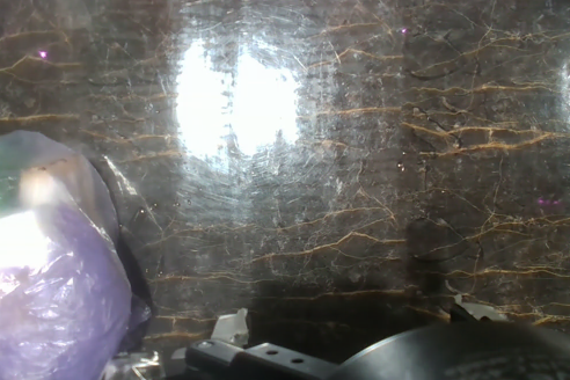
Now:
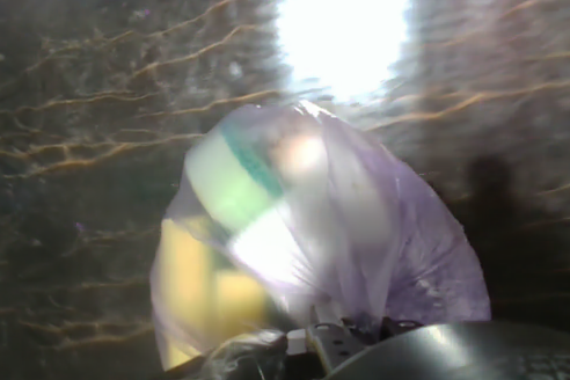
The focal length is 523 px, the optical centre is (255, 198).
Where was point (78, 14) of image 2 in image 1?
out of view
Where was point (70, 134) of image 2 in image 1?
out of view
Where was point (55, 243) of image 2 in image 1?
out of view
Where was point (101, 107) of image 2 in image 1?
out of view
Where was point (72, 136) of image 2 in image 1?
out of view
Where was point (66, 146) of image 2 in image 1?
out of view
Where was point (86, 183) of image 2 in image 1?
out of view
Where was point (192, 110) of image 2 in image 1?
out of view
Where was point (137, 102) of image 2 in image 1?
out of view
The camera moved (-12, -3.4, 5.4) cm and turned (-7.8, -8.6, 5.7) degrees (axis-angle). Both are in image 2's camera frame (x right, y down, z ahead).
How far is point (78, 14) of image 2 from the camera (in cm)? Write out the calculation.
Match in image 1: out of view, so can't triangulate
Depth ~ 38.7 cm
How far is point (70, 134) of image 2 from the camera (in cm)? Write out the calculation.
Match in image 1: out of view, so can't triangulate
Depth ~ 40.6 cm
